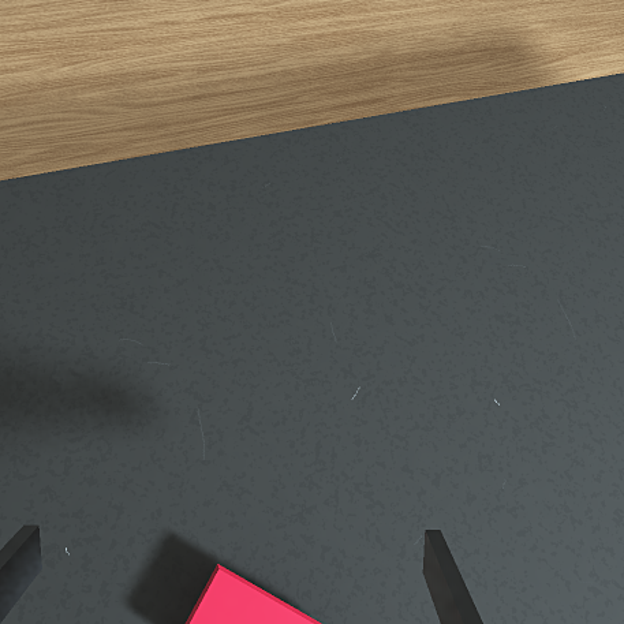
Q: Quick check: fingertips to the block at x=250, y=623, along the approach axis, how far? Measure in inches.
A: 1.5 inches ahead.
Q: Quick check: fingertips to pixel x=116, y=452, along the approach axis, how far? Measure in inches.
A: 3.5 inches ahead.
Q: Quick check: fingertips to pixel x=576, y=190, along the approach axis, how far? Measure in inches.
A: 8.7 inches ahead.
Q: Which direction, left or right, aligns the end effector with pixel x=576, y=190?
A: Right.
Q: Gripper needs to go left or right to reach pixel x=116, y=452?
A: Left for pixel x=116, y=452.
